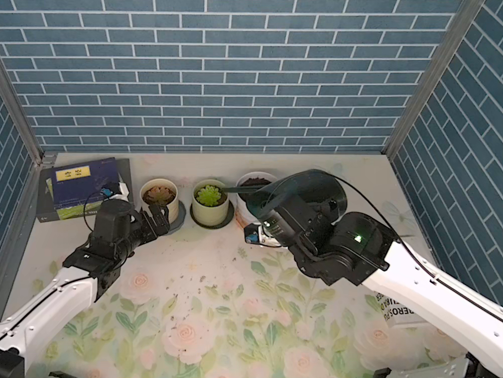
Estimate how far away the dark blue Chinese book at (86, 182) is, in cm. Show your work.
Opposite edges: (53, 188), (118, 176)
Real size ≈ 18.2 cm
Apparent size = sqrt((118 - 53)^2 + (188 - 176)^2) = 66 px
Focal length ≈ 370 px
Depth = focal length * real size / apparent size = 370 * 18.2 / 66 = 102.0 cm
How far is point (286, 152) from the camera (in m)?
1.280
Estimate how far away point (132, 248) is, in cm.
72.5
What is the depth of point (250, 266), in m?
0.977
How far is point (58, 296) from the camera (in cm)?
53.2
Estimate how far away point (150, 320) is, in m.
0.882
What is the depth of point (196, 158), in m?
1.244
